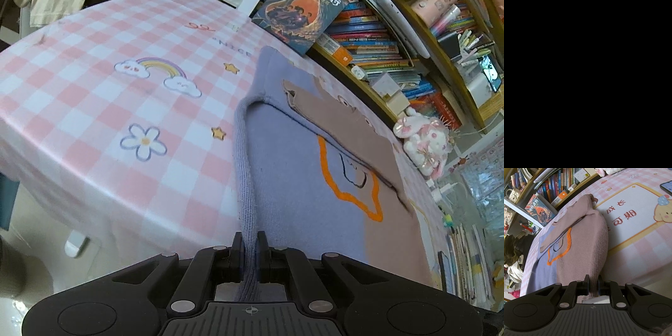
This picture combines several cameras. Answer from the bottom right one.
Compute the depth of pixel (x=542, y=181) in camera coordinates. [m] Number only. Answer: 0.466
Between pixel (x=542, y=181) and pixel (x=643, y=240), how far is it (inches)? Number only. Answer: 27.3
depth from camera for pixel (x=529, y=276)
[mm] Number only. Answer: 466
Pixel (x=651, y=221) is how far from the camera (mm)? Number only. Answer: 152
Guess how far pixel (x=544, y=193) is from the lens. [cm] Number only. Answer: 57.5
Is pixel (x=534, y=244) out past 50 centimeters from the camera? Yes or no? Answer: yes
